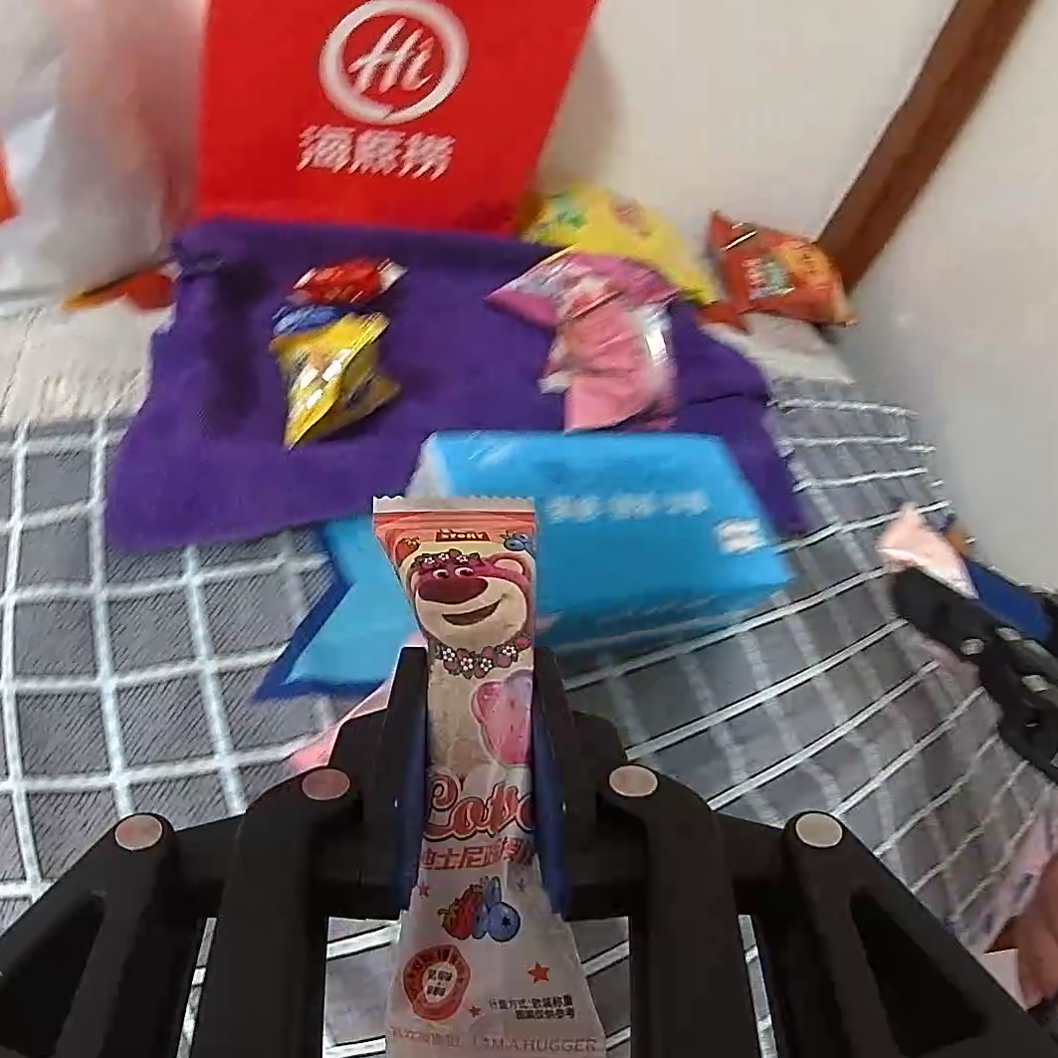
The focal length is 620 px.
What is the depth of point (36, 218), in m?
0.25
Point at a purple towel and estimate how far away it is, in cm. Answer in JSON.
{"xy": [205, 468], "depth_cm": 23.3}
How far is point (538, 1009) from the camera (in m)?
0.07
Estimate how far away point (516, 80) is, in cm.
31.4
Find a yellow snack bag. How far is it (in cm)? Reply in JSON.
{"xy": [332, 373], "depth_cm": 25.1}
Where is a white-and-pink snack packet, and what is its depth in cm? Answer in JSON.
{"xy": [487, 993], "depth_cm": 7.5}
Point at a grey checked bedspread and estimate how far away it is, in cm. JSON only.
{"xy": [100, 683], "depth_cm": 20.1}
